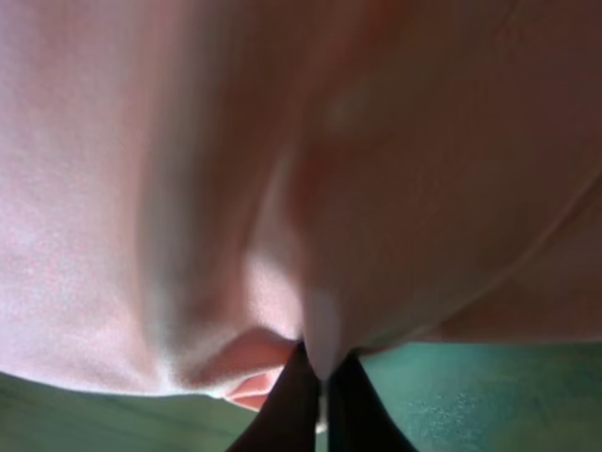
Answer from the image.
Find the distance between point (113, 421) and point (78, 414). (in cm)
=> 2.1 cm
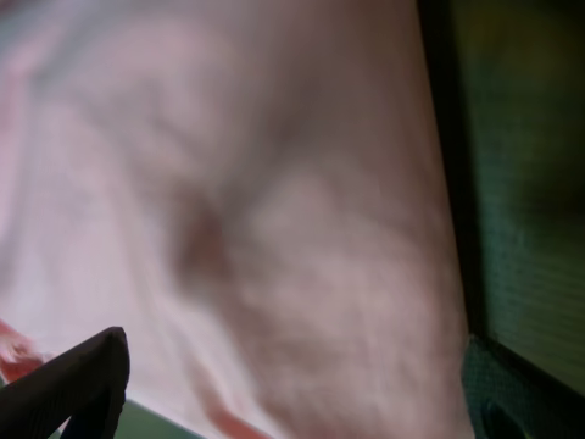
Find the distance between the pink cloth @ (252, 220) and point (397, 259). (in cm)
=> 4.8 cm
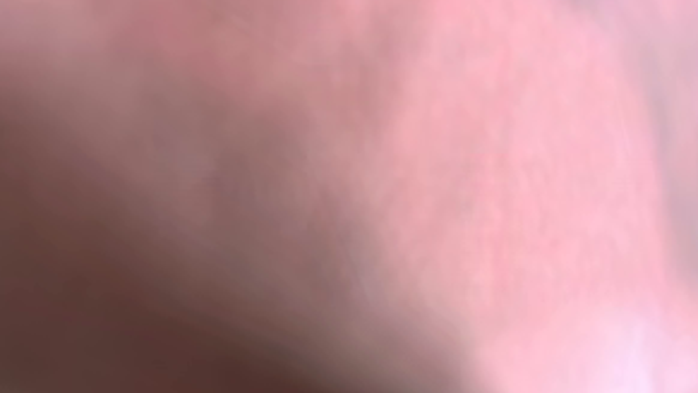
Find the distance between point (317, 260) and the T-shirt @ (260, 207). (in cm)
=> 1.0 cm
